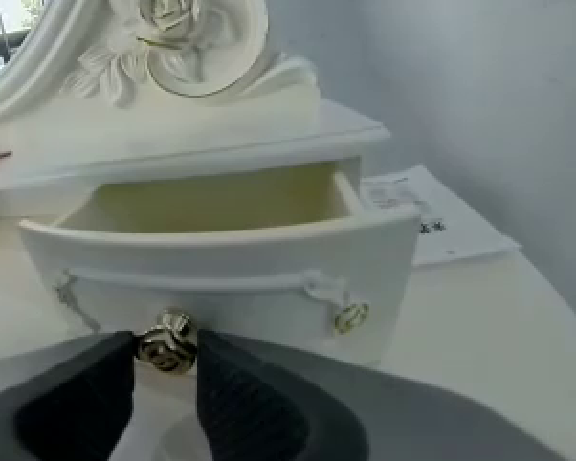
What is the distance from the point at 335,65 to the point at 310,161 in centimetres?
40.3

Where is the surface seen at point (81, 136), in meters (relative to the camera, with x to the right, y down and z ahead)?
(-0.205, -0.096, 0.231)

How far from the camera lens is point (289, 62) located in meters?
0.225

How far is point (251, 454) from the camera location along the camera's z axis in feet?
0.257

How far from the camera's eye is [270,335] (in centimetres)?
11.8

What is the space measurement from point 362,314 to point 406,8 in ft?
1.359

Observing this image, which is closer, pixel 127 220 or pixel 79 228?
pixel 79 228

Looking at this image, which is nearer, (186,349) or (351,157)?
(186,349)

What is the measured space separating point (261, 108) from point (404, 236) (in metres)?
0.172

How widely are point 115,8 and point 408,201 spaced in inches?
12.27

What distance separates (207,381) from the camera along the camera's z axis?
0.311 feet

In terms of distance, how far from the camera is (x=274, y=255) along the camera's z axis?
4.18 inches

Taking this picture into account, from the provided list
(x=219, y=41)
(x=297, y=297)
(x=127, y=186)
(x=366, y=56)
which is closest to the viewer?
(x=297, y=297)

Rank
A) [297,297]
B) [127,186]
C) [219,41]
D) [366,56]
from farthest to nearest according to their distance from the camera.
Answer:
[366,56]
[219,41]
[127,186]
[297,297]

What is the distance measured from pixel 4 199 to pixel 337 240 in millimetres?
408

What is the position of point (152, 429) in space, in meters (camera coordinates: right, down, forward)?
(-0.045, 0.080, 0.095)

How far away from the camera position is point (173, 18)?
176 mm

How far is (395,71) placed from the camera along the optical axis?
406mm

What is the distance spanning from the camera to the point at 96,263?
99mm

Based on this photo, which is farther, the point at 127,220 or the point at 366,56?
the point at 366,56

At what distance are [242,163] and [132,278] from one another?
0.070 metres

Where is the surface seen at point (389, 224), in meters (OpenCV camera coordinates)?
(0.038, -0.002, 0.115)

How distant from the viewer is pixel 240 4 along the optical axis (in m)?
0.196
